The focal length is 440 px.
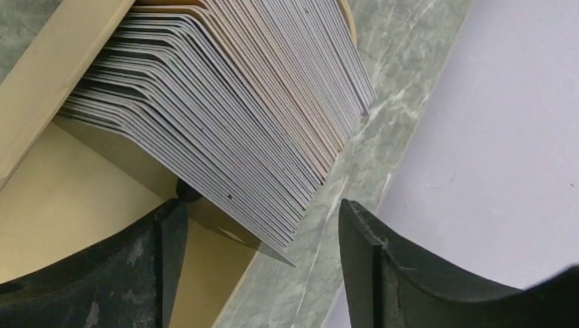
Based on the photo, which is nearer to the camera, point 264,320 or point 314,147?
point 314,147

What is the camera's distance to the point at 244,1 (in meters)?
0.116

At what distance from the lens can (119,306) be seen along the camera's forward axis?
8.6cm

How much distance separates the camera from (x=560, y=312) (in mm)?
38

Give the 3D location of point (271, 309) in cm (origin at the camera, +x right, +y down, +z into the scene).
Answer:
(-1.2, 9.2, 27.8)

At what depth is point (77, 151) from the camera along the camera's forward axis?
5.87 inches

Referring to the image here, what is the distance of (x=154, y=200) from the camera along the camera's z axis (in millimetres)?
174

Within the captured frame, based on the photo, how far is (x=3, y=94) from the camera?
0.375ft

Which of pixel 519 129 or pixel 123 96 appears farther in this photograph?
pixel 519 129

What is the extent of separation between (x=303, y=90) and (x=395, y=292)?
0.278 feet

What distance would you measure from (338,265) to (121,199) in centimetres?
19.7

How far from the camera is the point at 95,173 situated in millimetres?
155

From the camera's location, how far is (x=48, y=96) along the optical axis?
0.101 m

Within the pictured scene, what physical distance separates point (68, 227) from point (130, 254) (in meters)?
0.073

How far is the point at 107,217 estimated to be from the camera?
0.162m

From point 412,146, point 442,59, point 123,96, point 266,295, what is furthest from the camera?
point 412,146

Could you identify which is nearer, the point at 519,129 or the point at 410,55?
the point at 410,55

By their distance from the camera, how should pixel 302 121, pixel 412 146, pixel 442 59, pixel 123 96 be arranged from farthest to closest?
pixel 412 146, pixel 442 59, pixel 302 121, pixel 123 96

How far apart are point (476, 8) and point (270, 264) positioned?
299mm

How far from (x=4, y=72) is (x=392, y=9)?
0.210m

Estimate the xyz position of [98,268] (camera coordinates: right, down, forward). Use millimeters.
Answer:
(-38, 21, 85)

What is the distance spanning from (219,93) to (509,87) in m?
0.311

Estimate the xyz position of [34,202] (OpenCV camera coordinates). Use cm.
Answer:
(-8.6, 1.3, 14.4)
